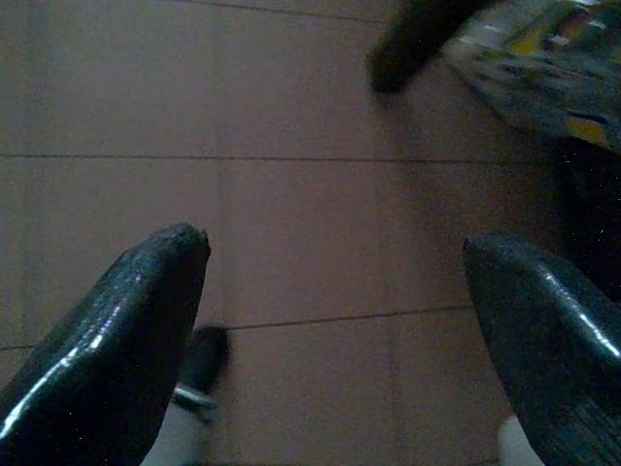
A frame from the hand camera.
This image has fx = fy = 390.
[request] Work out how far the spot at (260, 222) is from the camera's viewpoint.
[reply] 69 centimeters
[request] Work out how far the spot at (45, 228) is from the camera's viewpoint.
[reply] 62 centimeters
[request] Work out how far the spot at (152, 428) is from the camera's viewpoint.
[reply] 7 centimeters
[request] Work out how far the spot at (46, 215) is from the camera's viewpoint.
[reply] 62 centimeters
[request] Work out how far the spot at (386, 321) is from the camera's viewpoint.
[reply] 72 centimeters
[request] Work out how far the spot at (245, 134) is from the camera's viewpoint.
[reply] 71 centimeters
